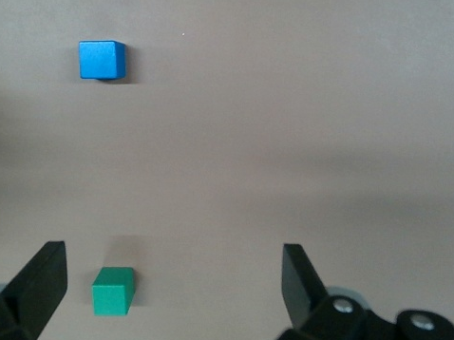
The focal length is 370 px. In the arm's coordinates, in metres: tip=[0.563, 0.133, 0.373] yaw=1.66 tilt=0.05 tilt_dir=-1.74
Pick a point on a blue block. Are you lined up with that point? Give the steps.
Blue block: pixel (102, 56)
Going straight down, the gripper lands at: (205, 133)
Error right in the image ≈ -0.133 m
Error up in the image ≈ 0.110 m
Image right, in the arm's axes = (cos(yaw), sin(yaw)) = (cos(1.66), sin(1.66)) = (-0.089, 0.996)
Image up, in the arm's axes = (-sin(yaw), cos(yaw)) = (-0.996, -0.089)
Move = error right · image right + error up · image up = -0.133 · (-0.089, 0.996) + 0.110 · (-0.996, -0.089) = (-0.098, -0.142) m
Goal = tip + move = (0.563, 0.133) + (-0.098, -0.142) = (0.465, -0.009) m
Length of the move = √((-0.098)² + (-0.142)²) = 0.173 m
Lined up (within 0.02 m)? 0.173 ≥ 0.02, so no
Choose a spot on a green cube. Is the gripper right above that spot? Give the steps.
Green cube: pixel (115, 283)
Going straight down, the gripper lands at: (205, 133)
Error right in the image ≈ -0.135 m
Error up in the image ≈ -0.216 m
Image right, in the arm's axes = (cos(yaw), sin(yaw)) = (cos(1.66), sin(1.66)) = (-0.089, 0.996)
Image up, in the arm's axes = (-sin(yaw), cos(yaw)) = (-0.996, -0.089)
Move = error right · image right + error up · image up = -0.135 · (-0.089, 0.996) + (-0.216) · (-0.996, -0.089) = (0.227, -0.115) m
Goal = tip + move = (0.563, 0.133) + (0.227, -0.115) = (0.790, 0.018) m
Length of the move = √(0.227² + (-0.115)²) = 0.254 m
Lined up (within 0.02 m)? 0.254 ≥ 0.02, so no
